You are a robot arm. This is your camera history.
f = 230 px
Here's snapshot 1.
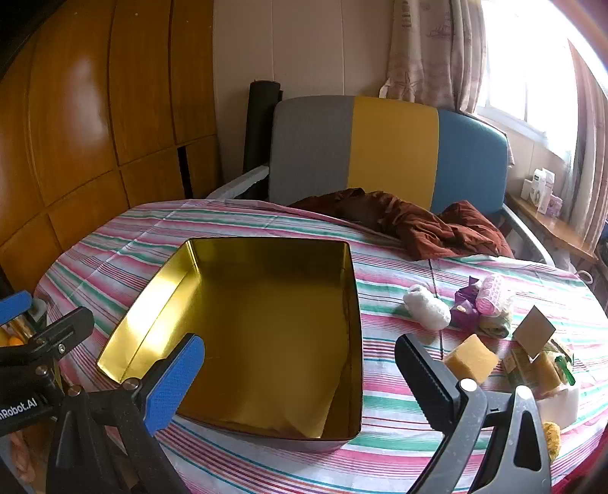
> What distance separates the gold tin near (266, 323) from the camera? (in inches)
11.7 in
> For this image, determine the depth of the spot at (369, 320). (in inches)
11.6 in
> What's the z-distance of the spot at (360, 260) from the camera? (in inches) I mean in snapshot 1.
15.9 in
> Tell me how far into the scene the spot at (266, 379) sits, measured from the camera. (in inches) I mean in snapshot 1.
9.2 in
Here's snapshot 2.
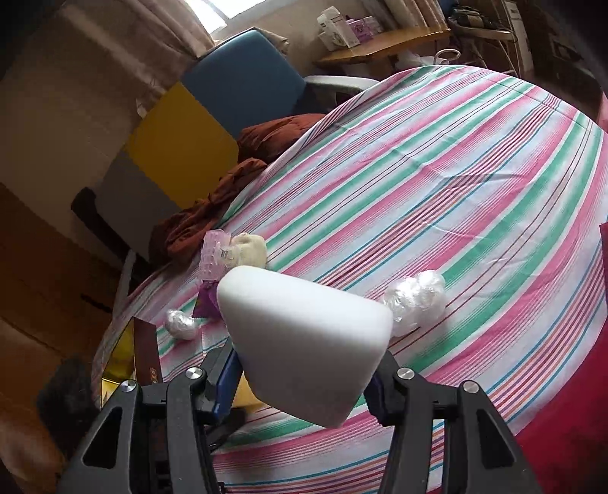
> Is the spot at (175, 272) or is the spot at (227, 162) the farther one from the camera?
The spot at (227, 162)
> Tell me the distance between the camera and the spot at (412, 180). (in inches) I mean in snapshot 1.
33.4 in
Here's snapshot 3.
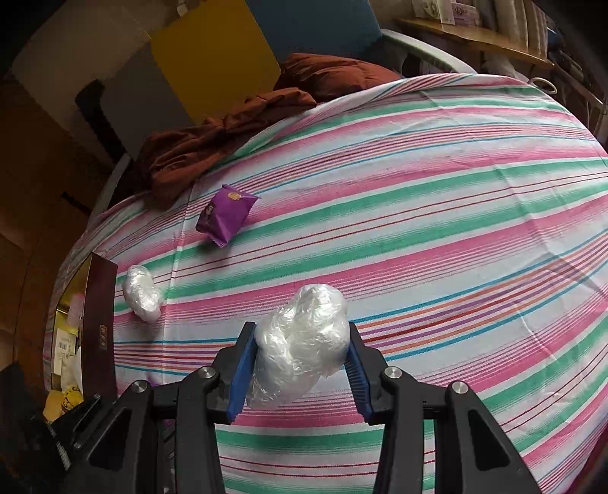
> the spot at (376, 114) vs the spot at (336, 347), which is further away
The spot at (376, 114)
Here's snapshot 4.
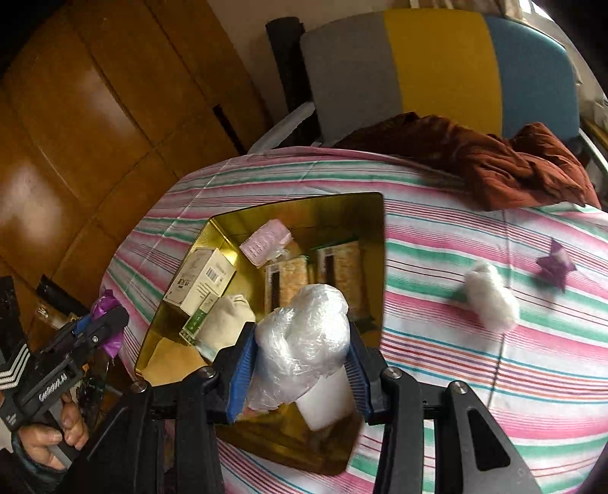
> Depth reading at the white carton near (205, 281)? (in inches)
11.4 in
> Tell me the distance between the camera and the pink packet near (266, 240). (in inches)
12.1 in
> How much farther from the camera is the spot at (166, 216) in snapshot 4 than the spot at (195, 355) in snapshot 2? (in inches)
12.6 in
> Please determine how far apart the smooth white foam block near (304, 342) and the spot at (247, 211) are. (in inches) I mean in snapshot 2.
14.3 in
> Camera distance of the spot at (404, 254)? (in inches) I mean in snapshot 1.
16.3 in
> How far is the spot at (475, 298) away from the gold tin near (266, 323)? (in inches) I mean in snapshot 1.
12.6 in
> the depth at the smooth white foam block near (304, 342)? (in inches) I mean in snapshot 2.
2.6 in
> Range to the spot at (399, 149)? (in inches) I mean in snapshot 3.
8.0 in
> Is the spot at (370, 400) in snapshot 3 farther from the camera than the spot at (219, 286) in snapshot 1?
No
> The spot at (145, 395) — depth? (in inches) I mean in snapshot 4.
2.3 in
